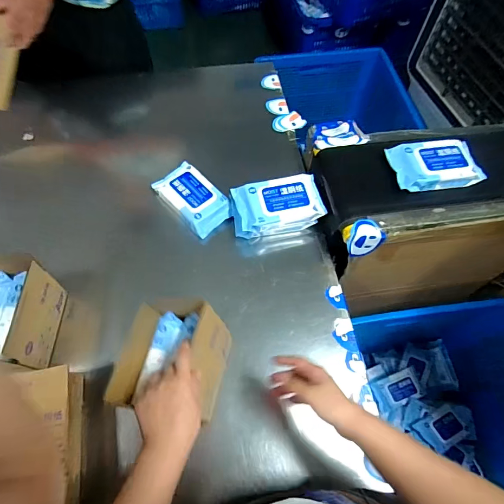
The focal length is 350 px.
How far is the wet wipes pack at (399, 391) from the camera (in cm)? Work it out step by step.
Edges: (374, 399), (418, 381)
True size ≈ 16.9 cm
Apparent size = sqrt((418 - 374)^2 + (399 - 381)^2) = 48 px
Distance from the camera = focal length * true size / apparent size = 350 * 16.9 / 48 = 123.2 cm
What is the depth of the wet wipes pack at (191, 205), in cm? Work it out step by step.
Edges: (170, 172), (220, 224)
True size ≈ 16.6 cm
Apparent size = sqrt((220 - 170)^2 + (224 - 172)^2) = 72 px
Distance from the camera = focal length * true size / apparent size = 350 * 16.6 / 72 = 80.7 cm
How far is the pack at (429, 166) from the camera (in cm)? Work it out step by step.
Edges: (384, 150), (487, 177)
True size ≈ 22.6 cm
Apparent size = sqrt((487 - 384)^2 + (177 - 150)^2) = 106 px
Distance from the camera = focal length * true size / apparent size = 350 * 22.6 / 106 = 74.6 cm
